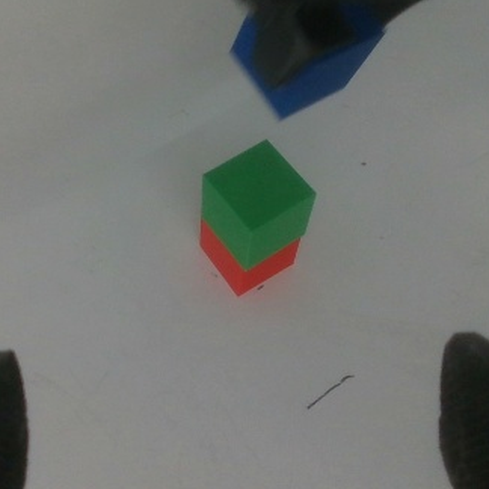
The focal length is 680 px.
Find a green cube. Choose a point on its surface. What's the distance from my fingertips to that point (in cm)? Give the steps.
Where the fingertips would meet: pixel (244, 384), depth ≈ 11.9 cm
Green cube: pixel (257, 195), depth ≈ 40.4 cm
Forward = object depth - fingertip depth = 40.4 - 11.9 = 28.5 cm
Right of the fingertips ≈ 1.6 cm
Down from the fingertips ≈ -4.4 cm
Straight-line distance = √(forward² + right² + down²) = √(28.5² + 1.6² + (-4.4)²) = 28.9 cm
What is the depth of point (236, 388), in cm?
44.4
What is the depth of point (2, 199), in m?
0.521
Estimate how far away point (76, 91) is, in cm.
58.0
